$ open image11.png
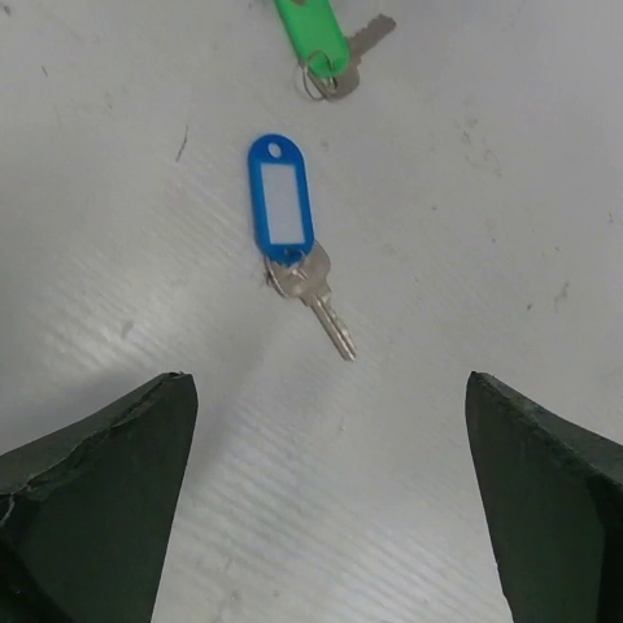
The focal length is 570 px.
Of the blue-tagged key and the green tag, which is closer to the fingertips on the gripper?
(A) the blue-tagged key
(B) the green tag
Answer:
A
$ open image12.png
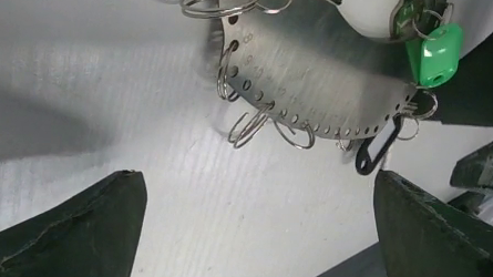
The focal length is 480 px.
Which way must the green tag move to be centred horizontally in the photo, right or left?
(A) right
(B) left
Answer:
B
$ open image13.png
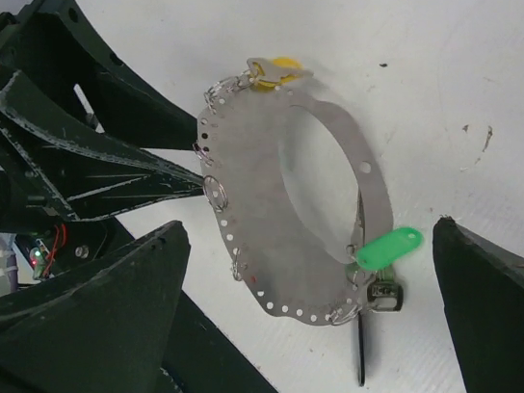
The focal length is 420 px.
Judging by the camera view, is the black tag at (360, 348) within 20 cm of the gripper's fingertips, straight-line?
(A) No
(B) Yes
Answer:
B
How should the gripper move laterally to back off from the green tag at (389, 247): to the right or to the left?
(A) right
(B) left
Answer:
B
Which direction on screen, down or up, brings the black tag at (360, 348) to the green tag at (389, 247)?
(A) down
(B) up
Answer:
B
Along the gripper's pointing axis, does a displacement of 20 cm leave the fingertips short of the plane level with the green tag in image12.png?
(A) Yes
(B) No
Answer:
B
